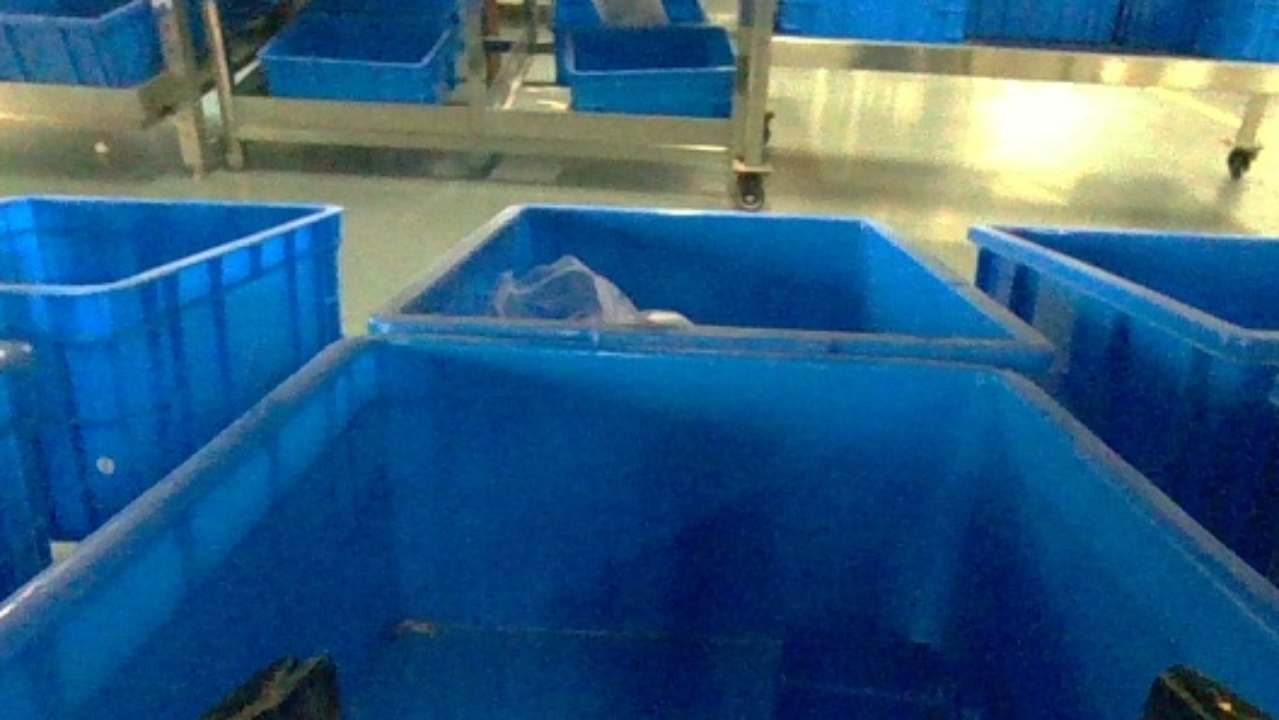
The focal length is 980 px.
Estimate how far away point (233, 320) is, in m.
0.699
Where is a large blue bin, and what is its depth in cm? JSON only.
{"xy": [552, 641], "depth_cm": 50.5}
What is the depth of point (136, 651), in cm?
26.5
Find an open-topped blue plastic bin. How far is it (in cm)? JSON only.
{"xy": [837, 259], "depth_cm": 90.7}
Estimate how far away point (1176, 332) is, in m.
0.540
